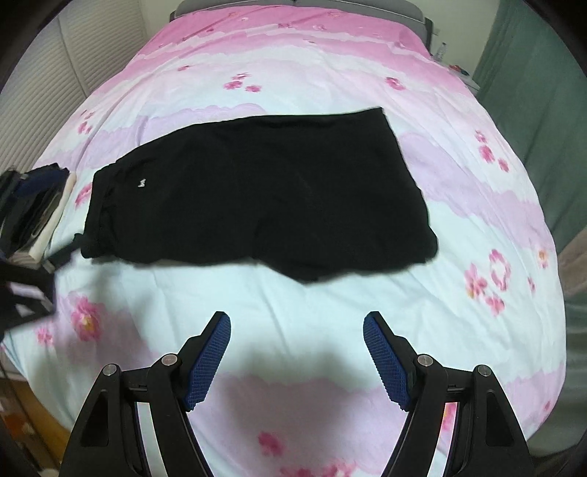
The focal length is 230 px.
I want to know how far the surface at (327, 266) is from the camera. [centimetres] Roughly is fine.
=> 24 centimetres
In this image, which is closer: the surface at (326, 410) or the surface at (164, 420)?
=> the surface at (164, 420)
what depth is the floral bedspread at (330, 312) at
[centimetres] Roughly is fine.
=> 23 centimetres
